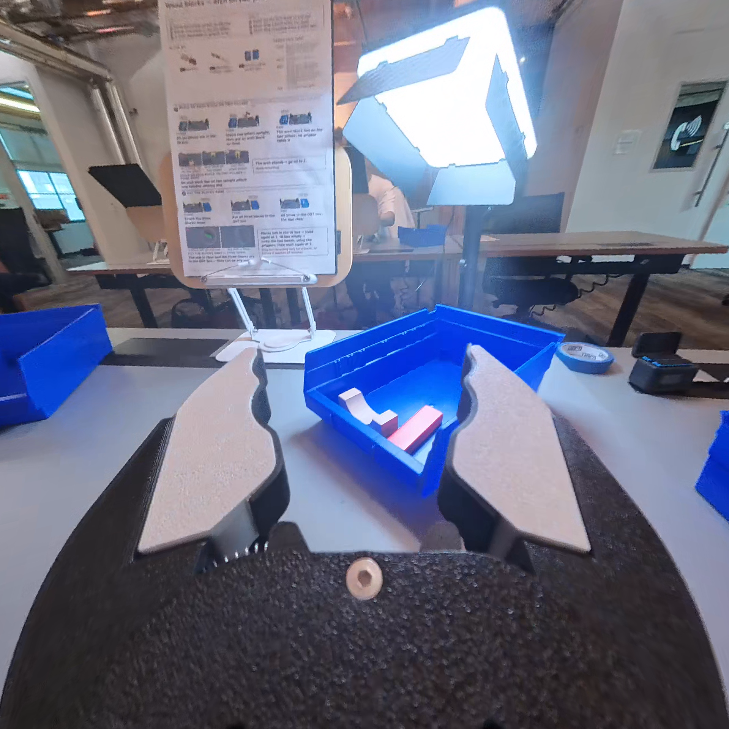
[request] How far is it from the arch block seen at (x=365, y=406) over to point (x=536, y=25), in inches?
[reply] I get 259 inches.
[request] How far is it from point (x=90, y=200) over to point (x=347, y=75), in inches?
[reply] I get 150 inches.
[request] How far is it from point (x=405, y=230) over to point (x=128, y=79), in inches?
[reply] I get 189 inches.
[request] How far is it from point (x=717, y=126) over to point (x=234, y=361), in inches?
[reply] I get 233 inches.
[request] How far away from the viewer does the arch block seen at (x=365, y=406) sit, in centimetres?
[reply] Looks like 43 centimetres.
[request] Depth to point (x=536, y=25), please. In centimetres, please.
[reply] Approximately 427 centimetres.
